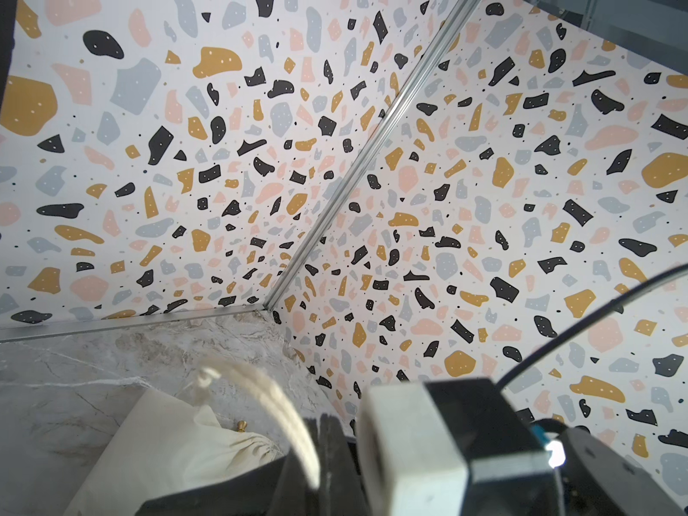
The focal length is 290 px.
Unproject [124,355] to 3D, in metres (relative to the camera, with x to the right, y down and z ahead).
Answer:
(-0.406, 0.168, 0.495)

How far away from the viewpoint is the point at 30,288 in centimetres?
42.0

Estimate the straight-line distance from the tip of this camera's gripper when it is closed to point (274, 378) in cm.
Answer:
66.3

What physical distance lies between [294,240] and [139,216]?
42.2cm

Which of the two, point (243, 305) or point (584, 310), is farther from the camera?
point (243, 305)

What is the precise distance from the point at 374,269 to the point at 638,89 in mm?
596

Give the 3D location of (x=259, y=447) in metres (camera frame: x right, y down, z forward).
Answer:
(-0.145, 0.301, 0.471)

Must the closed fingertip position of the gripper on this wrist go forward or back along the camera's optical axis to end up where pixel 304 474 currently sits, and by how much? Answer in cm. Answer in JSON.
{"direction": "back", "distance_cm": 2.7}

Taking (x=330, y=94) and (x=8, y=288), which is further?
(x=330, y=94)

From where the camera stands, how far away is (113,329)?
0.524 m

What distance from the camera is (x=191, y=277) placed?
651 millimetres

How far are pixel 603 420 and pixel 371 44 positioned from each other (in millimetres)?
820

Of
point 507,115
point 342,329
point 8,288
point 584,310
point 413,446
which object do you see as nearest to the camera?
point 413,446

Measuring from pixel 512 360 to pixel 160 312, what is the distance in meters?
0.800

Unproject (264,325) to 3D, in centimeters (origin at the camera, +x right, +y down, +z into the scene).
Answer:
(-23.6, 18.5, 82.3)

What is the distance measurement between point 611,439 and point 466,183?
0.541 meters

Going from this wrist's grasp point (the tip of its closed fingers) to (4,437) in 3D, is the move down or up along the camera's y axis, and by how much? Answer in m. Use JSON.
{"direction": "down", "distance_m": 0.158}

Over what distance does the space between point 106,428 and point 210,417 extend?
0.526 ft

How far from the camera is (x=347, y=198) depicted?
84.8cm

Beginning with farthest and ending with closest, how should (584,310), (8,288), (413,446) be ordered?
(584,310) → (8,288) → (413,446)

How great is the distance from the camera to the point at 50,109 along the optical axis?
0.327 metres

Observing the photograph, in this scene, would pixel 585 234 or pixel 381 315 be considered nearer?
pixel 585 234

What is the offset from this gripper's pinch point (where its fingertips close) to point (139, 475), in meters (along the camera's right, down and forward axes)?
(-0.225, 0.177, 0.209)

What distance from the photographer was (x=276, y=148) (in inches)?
23.79

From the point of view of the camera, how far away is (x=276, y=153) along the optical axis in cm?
61.3

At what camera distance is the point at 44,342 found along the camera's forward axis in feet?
1.401

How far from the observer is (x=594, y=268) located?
602 mm
